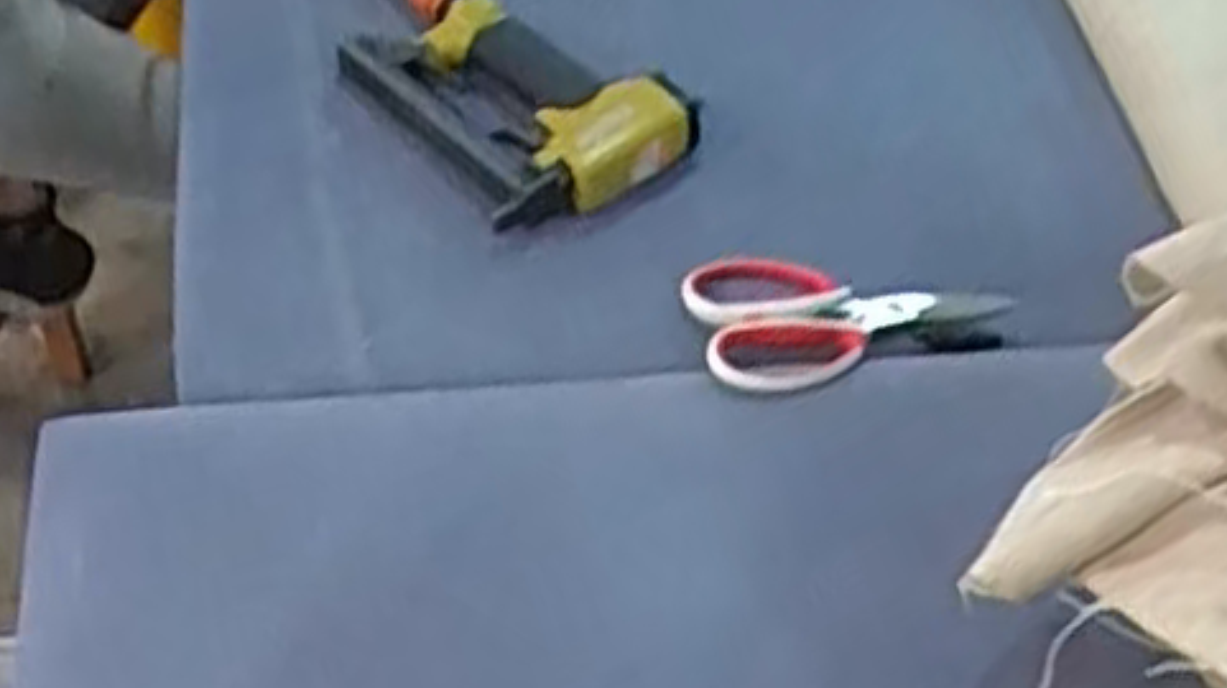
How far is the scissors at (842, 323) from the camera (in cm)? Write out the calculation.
Edges: (678, 289), (970, 335)
Real span across the view ≈ 16.1 cm
Span in pixels = √((970 - 678)² + (335 - 289)²) = 296 px
Focal length ≈ 1660 px
Distance = focal length × real span / span in pixels = 1660 × 16.1 / 296 = 90.3 cm
